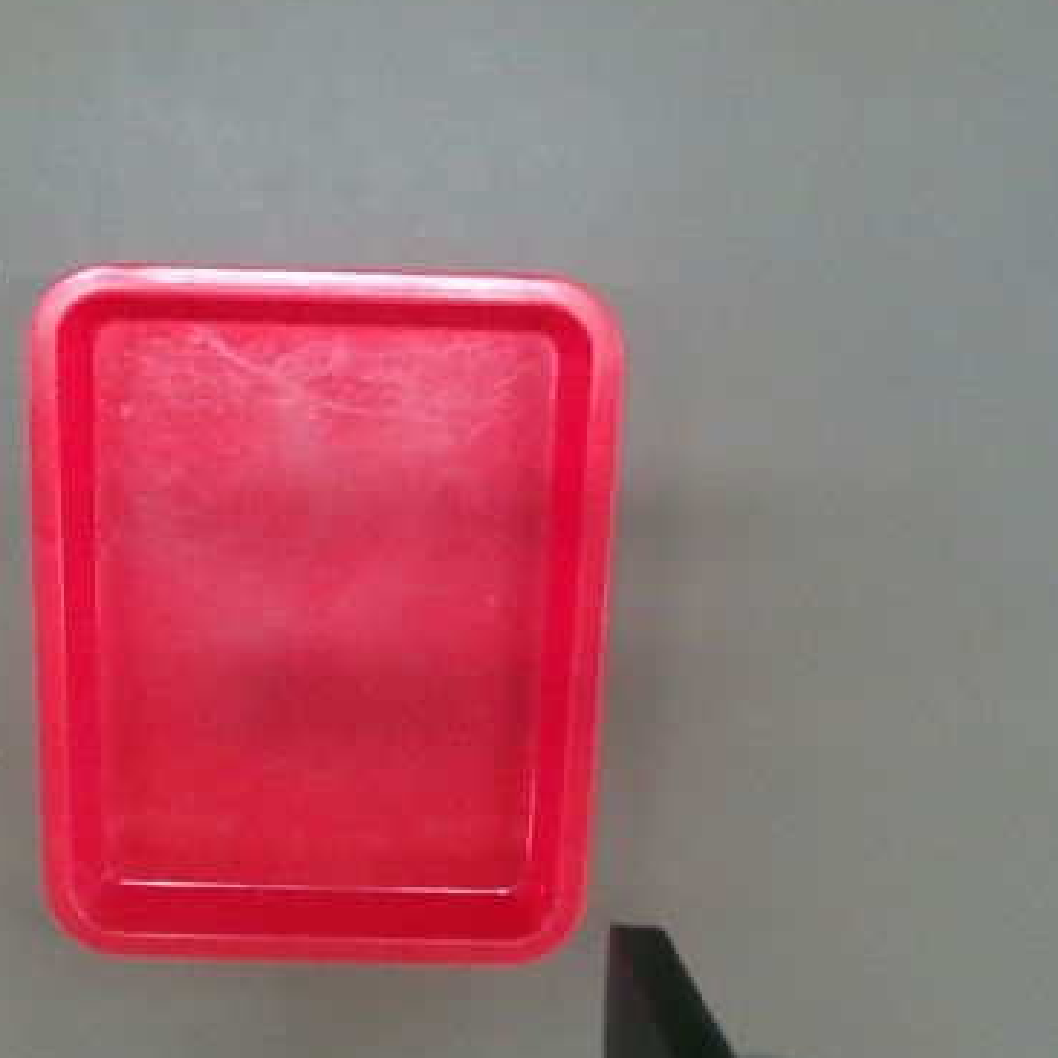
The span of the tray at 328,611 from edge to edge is 264 millimetres.
